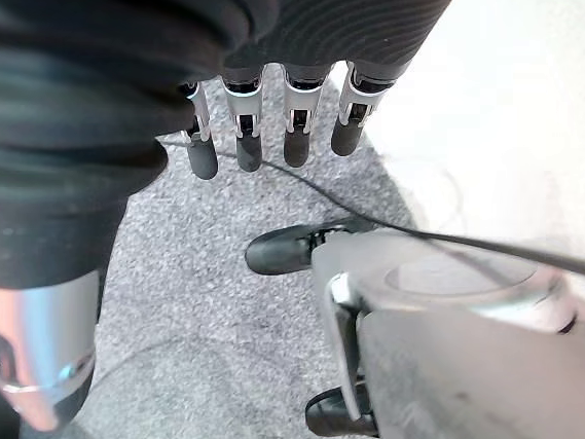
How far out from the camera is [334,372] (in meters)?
0.528

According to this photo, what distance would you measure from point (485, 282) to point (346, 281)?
0.061m

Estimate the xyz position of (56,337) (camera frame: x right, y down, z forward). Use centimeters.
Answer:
(-4.4, 2.2, 5.6)

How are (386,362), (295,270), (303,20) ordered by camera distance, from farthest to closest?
(295,270)
(386,362)
(303,20)

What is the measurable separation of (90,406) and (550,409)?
681mm

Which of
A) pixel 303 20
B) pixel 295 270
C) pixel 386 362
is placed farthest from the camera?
pixel 295 270

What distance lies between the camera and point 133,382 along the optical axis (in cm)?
53.0

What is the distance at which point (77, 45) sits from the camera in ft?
0.125

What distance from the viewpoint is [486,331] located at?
10.5 cm

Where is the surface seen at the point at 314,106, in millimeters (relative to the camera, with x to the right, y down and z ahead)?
(9, -48, 142)

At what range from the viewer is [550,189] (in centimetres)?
51.6

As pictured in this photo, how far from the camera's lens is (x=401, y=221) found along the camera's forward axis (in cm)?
51.4

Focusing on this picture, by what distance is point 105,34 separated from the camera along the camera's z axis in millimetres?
40

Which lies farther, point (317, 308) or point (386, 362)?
point (317, 308)

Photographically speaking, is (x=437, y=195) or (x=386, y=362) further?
(x=437, y=195)

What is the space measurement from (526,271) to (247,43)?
138mm

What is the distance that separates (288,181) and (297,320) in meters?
0.224

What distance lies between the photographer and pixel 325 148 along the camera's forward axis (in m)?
0.507

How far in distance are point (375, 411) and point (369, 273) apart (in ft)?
0.250

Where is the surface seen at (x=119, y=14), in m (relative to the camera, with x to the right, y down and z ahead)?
(-0.021, -0.025, 0.040)

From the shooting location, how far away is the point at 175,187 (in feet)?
1.664

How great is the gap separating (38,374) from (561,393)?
0.116m
